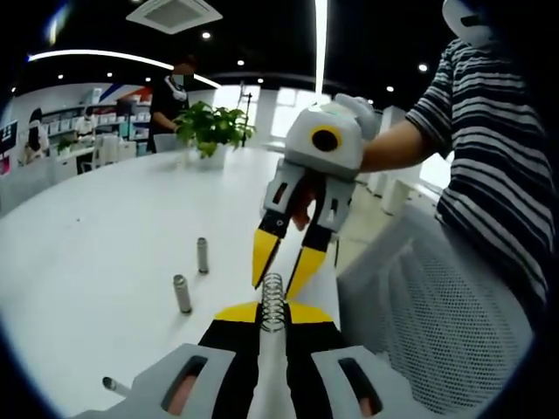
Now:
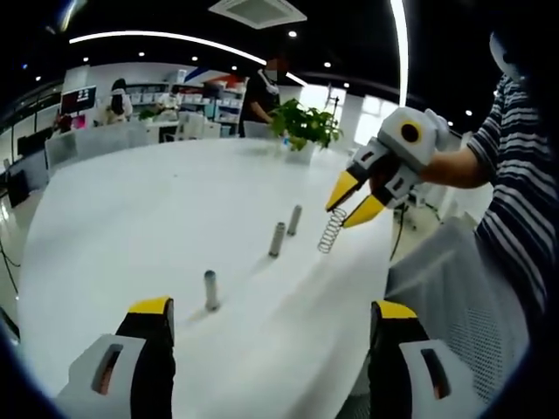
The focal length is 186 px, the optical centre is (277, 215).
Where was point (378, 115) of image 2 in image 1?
[294, 105]
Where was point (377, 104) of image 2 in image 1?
[293, 94]
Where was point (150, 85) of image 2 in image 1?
[68, 111]
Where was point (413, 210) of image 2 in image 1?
hidden
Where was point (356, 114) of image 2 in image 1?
[271, 108]
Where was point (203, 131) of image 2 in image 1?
[119, 153]
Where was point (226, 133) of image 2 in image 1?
[143, 151]
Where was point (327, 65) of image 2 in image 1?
[241, 63]
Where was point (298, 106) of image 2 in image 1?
[204, 108]
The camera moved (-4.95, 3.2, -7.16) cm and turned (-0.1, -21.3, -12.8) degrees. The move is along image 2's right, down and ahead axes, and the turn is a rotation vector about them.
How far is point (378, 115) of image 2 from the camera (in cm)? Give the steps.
Match in image 1: (294, 105)
Lens distortion: too large to triangulate
Depth: about 369.5 cm
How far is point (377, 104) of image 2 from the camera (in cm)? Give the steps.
Match in image 1: (293, 94)
Lens distortion: too large to triangulate
Depth: about 358.1 cm
